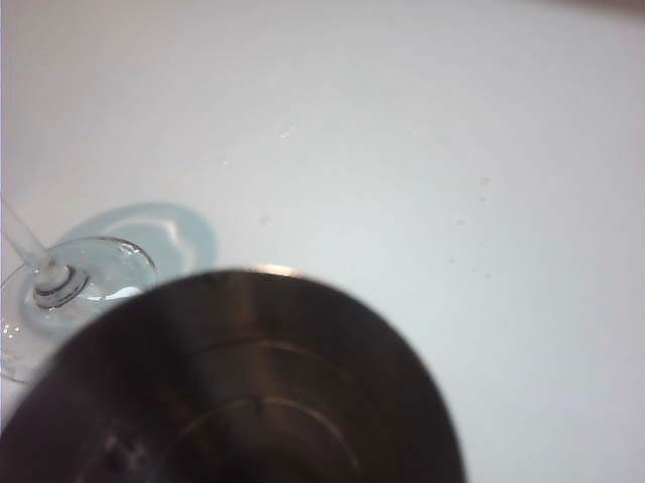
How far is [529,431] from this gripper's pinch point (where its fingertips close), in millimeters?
106

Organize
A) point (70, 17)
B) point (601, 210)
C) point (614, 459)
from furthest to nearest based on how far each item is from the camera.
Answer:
point (70, 17) → point (601, 210) → point (614, 459)

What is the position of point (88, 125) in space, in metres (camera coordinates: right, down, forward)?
(-0.153, -0.073, 0.293)

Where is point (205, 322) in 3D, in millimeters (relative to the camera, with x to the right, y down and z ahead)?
(-51, 34, 191)

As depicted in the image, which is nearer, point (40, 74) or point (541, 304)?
point (541, 304)

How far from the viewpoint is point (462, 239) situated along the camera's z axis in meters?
0.218

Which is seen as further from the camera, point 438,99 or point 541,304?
point 438,99

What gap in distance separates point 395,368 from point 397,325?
0.76 inches

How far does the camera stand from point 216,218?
234 mm

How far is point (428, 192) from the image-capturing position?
0.785 ft

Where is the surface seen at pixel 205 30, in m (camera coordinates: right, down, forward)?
(-0.099, -0.169, 0.371)

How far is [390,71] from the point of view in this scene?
1.042 feet

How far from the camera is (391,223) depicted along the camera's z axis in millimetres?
226

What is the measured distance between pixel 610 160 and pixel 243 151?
20.3 cm

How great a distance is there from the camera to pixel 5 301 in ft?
0.666

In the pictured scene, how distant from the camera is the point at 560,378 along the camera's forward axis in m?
0.172

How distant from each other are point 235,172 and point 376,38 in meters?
0.173

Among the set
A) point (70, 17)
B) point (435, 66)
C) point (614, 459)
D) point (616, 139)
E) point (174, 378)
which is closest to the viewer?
point (614, 459)

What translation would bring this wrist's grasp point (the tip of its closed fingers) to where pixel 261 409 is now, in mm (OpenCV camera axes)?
(-16, 27, 78)

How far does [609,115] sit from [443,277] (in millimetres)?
163

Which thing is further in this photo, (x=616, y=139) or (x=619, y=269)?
(x=616, y=139)

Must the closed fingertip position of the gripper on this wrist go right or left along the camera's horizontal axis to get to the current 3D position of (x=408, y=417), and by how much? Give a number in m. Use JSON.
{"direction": "right", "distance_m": 0.038}

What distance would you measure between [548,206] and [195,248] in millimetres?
175

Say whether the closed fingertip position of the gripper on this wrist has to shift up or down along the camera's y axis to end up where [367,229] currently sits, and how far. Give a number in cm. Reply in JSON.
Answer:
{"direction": "up", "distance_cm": 4.2}

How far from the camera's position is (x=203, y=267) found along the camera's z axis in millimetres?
214

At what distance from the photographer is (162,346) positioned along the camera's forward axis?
0.187 metres

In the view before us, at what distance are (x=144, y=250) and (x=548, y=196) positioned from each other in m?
0.203
